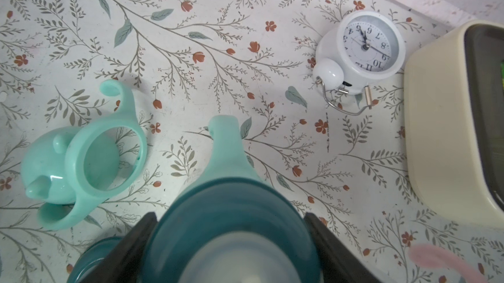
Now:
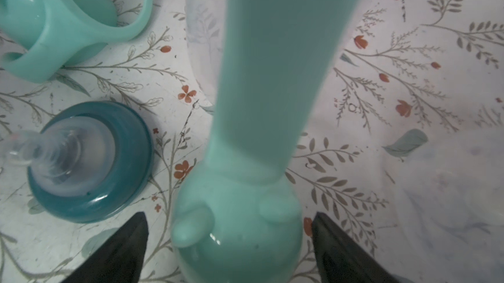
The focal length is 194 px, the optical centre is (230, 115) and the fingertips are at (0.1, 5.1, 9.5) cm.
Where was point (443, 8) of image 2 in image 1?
[355, 139]
